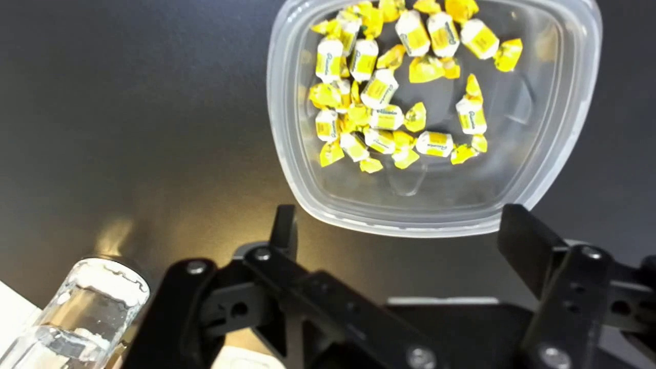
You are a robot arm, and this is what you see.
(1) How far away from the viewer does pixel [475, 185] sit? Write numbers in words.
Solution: Twelve inches.
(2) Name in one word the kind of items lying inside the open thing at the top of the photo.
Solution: Candies
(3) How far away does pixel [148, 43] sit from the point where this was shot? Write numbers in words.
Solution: Ten inches.
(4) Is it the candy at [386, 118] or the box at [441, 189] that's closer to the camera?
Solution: The candy.
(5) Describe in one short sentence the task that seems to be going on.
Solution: The gripper seems to be picking up or placing wrapped candies in a clear plastic container.
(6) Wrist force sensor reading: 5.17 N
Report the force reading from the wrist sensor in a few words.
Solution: 5.17 N
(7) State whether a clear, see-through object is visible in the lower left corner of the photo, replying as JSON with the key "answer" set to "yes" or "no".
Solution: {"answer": "yes"}
